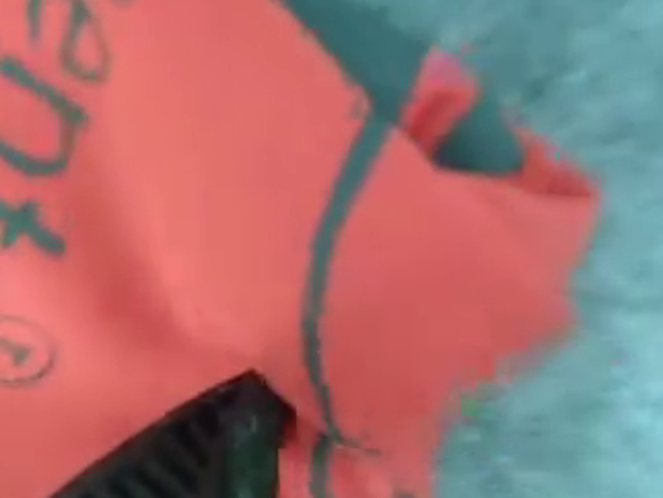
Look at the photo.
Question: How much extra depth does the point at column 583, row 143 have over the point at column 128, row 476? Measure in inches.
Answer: 0.9 inches.

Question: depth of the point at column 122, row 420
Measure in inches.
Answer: 4.9 inches.

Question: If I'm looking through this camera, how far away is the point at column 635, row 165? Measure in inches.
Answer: 5.0 inches.

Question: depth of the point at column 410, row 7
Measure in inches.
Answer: 4.7 inches.

